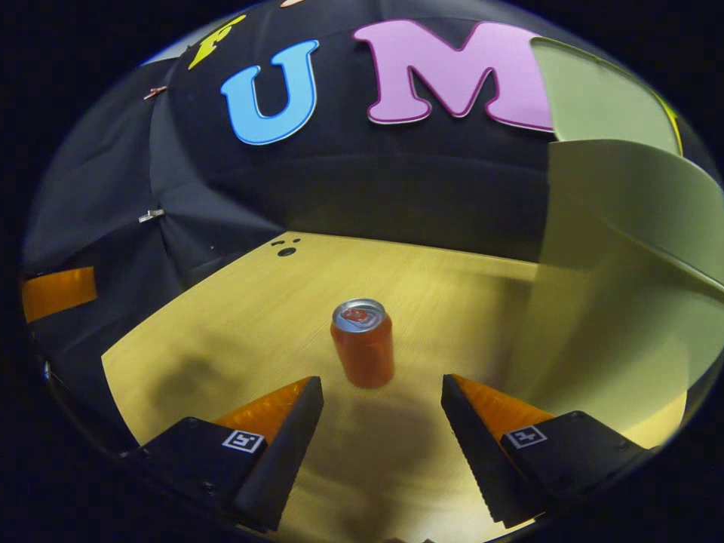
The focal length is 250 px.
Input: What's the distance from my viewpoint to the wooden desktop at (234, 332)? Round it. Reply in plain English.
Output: The wooden desktop at (234, 332) lies at roughly 0.38 m from the camera.
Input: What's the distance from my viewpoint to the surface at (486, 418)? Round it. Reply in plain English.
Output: The surface at (486, 418) lies at roughly 0.08 m from the camera.
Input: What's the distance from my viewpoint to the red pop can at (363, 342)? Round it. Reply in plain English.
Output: The red pop can at (363, 342) lies at roughly 0.21 m from the camera.
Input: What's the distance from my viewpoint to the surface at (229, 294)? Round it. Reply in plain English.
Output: The surface at (229, 294) lies at roughly 0.50 m from the camera.
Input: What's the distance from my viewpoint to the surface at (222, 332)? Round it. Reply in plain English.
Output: The surface at (222, 332) lies at roughly 0.38 m from the camera.
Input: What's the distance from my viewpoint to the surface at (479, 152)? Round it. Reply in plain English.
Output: The surface at (479, 152) lies at roughly 0.33 m from the camera.
